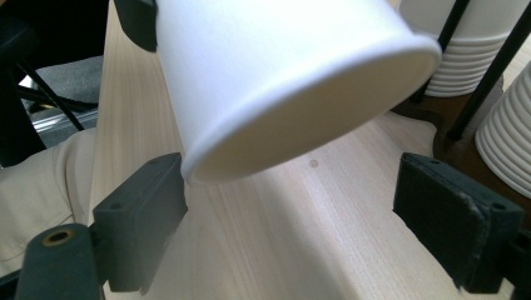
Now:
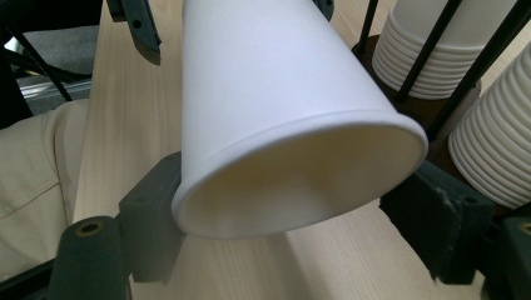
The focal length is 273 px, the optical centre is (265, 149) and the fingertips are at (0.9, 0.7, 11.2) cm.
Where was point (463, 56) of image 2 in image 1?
[485, 47]
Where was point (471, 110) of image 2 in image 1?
[500, 104]
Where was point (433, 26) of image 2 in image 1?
[446, 22]
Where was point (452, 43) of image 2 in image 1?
[469, 35]
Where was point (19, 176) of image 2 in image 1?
[33, 211]
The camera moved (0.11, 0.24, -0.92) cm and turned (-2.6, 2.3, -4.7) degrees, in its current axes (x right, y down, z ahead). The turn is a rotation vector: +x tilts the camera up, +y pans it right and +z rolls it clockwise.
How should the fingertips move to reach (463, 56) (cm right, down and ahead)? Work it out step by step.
Same point in image 1: (485, 47)
Lens distortion: small, but there's too little parallax to triangulate reliably
Estimated depth ≈ 17.7 cm
Right of the camera ≈ 13.0 cm
Down from the camera ≈ -6.1 cm
From the fingertips = (right, down, depth) - fingertips = (13.0, -6.1, 17.7) - (0.9, 0.7, 11.2) = (12.1, -6.8, 6.5) cm
Would closing now pinch that exact spot? no
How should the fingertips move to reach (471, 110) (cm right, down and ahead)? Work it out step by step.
Same point in image 1: (500, 104)
Lens distortion: small
Without the rotation = (500, 104) rotated by (2.6, -2.3, 4.7) degrees = (486, 111)
Shift in x = 486 - 471 = 15 px
Pixels from centre = 486 - 265 = 221 px
Depth = (focal length * move right - pixels from centre * move ahead) / shift = (273 * 0.11 - 221 * (-0.92)) / 15 = (30.03 - (-203.32)) / 15 = 233.35 / 15 = 15.6 cm
Right of the camera ≈ 12.0 cm
Down from the camera ≈ -2.2 cm
From the fingertips = (right, down, depth) - fingertips = (12.0, -2.2, 15.6) - (0.9, 0.7, 11.2) = (11.1, -2.9, 4.4) cm
Would closing now pinch that exact spot? no
